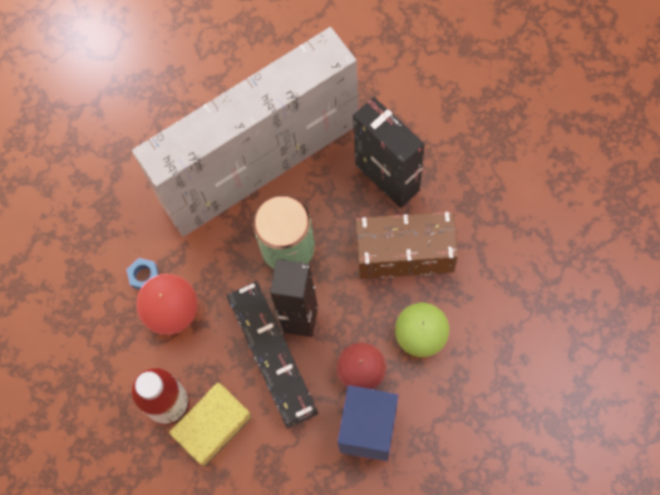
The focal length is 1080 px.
Give me the depth of the box located at 252,132. (in centimeters) Just the number. 136
Checking: how far is the sponge located at 211,424 from my camera right now (centimeters)? Just the number. 139
How far off is the bottle located at 161,396 from whoever took this picture (centimeters)? Just the number. 133
How distant is the spot at 231,182 from the box located at 252,132 (centimeters)? Just the number. 11
